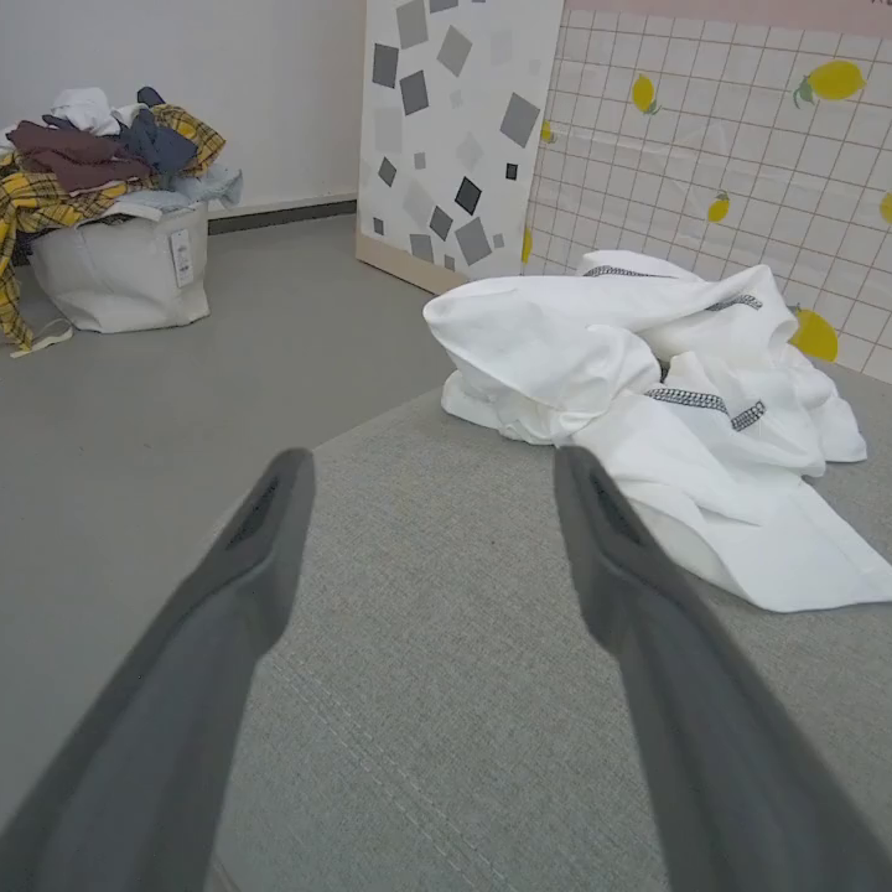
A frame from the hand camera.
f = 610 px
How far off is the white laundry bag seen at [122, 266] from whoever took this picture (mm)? 1191 mm
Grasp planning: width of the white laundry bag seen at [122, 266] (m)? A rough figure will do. 0.33 m
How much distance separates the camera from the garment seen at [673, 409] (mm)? 327 mm
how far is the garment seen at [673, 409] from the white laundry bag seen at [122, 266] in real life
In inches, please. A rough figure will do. 46 in
